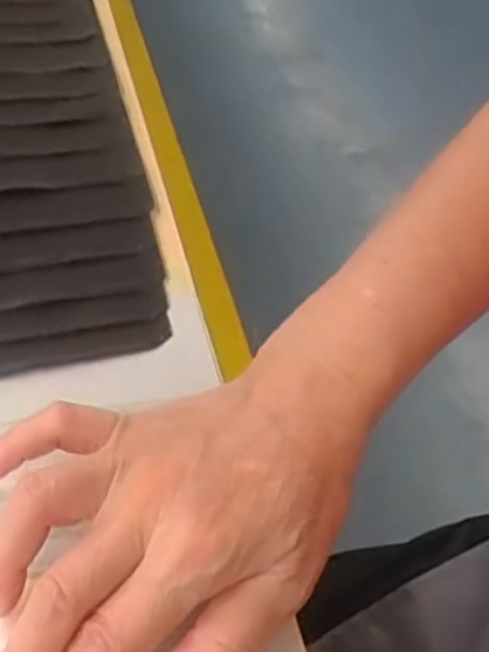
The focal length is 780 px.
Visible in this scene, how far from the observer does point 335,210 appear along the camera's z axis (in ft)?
5.145

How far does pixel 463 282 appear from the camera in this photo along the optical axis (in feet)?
1.094

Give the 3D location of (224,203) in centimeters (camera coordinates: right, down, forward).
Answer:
(-4.4, -24.6, 156.2)

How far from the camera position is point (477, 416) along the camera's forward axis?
48.44 inches

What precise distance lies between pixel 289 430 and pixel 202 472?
1.41 inches

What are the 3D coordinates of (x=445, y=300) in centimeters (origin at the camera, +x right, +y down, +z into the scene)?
(8.2, -1.1, 32.7)

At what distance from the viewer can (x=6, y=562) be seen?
26.1 centimetres

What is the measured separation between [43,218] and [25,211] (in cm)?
1.0

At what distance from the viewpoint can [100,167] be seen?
408mm

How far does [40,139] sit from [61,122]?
1.9 cm

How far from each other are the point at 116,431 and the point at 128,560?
0.052m

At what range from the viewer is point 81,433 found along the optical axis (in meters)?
0.284

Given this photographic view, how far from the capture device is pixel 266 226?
158.1 centimetres

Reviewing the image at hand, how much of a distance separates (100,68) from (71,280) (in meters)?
0.155

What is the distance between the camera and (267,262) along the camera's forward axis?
1630 millimetres

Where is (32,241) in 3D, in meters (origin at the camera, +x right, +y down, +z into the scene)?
(-0.105, -0.041, 0.376)

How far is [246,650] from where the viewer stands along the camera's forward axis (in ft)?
0.844

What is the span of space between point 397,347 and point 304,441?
0.058 m
